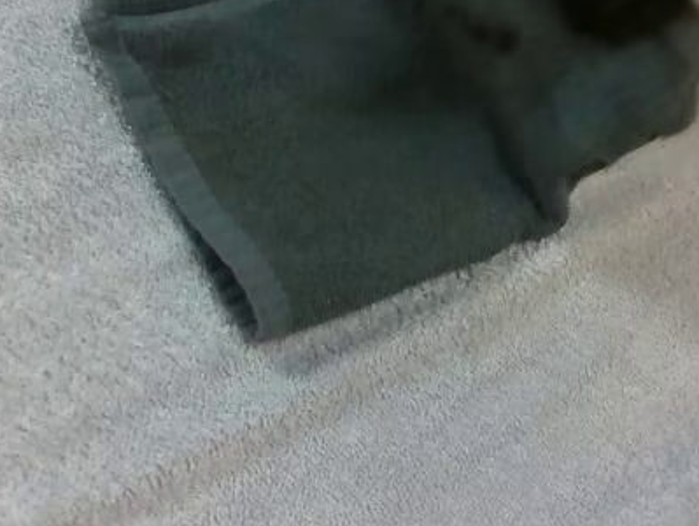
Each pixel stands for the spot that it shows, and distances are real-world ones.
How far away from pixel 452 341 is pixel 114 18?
0.17 metres

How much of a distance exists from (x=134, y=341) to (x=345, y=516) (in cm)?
9.3

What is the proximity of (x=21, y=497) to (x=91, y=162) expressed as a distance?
0.382 ft

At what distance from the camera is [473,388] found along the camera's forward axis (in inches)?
16.33

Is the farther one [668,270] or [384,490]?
[668,270]

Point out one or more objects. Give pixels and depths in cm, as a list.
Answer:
- towel [344,156]: 42.3 cm

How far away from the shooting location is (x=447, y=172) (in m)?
0.44

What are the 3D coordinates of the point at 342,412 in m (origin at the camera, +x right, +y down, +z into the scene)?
(-0.003, 0.054, 0.384)

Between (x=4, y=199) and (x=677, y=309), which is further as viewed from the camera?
(x=677, y=309)

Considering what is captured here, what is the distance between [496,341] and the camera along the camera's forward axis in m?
0.43

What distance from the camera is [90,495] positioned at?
333mm

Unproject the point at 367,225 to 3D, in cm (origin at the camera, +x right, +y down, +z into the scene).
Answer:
(0.7, -1.5, 41.5)

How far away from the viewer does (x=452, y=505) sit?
1.278 ft

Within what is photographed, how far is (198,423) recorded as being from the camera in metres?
0.36

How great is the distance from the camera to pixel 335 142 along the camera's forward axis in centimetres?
42.4

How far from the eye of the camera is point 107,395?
34.7cm

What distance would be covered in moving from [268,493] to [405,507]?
0.172 feet
